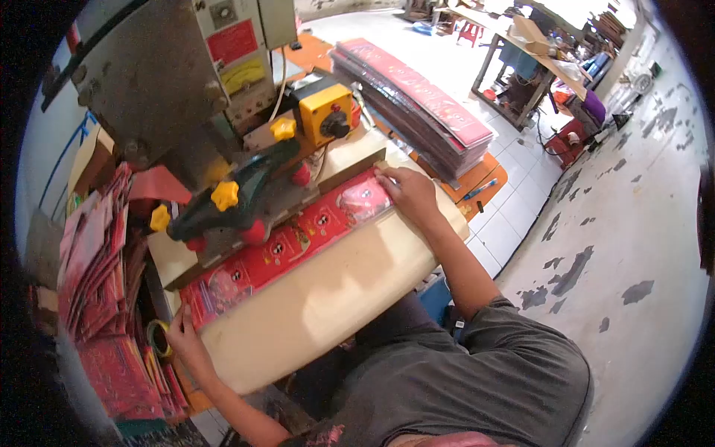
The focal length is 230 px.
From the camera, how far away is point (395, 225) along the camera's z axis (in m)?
0.463

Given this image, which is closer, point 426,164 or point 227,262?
point 227,262

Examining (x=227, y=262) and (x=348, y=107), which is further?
(x=227, y=262)

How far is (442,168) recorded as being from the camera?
0.534 m

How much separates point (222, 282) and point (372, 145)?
18.02 inches

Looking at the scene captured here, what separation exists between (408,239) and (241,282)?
13.60 inches

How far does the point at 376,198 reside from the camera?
0.477m

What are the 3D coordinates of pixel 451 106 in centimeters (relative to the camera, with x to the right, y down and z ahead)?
(20.0, -25.8, 46.3)

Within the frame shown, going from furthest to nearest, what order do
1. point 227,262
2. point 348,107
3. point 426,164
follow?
1. point 426,164
2. point 227,262
3. point 348,107

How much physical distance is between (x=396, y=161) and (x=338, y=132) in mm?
222

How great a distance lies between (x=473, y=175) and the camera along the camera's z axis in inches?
21.20

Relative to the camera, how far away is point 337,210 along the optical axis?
1.510ft

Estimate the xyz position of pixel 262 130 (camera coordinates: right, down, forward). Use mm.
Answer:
(-174, -147, 337)

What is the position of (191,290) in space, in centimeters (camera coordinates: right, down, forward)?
(-38.3, 15.8, 37.3)

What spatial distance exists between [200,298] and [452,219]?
57.4cm

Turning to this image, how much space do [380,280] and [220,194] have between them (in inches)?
12.16

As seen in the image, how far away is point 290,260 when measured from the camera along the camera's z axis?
1.359 feet

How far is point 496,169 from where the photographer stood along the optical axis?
0.556 meters

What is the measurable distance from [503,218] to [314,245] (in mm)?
1505

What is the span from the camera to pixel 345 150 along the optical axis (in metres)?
0.531

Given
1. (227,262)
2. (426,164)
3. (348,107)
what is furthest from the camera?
(426,164)

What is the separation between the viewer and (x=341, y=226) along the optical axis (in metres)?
0.447
